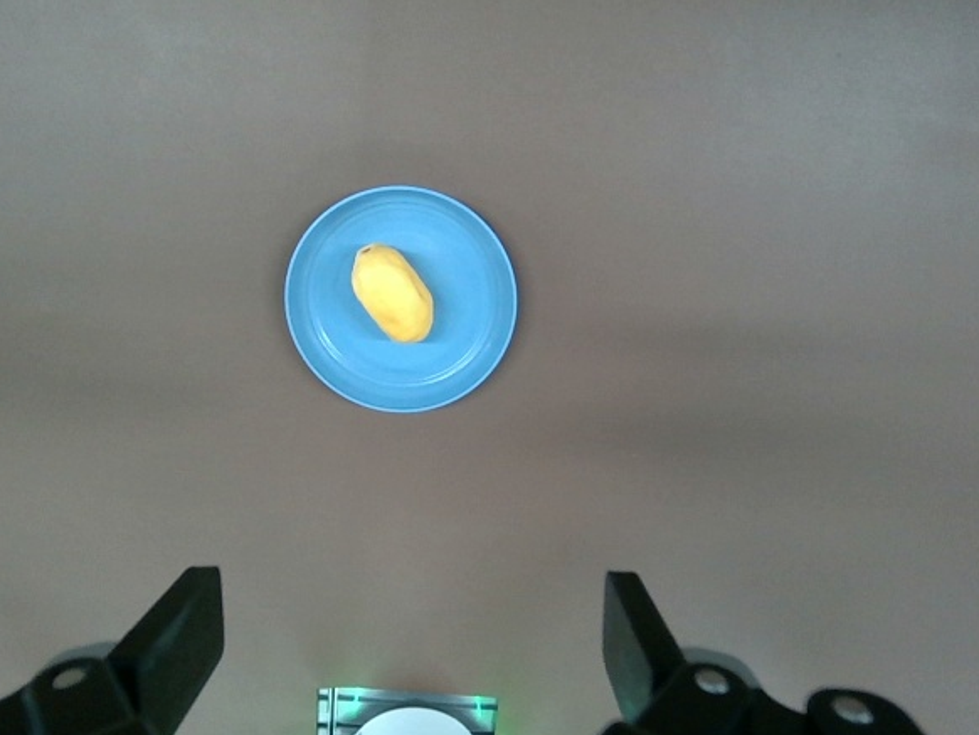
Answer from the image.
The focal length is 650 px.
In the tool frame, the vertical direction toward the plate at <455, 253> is up.
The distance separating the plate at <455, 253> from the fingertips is 41.9 cm.
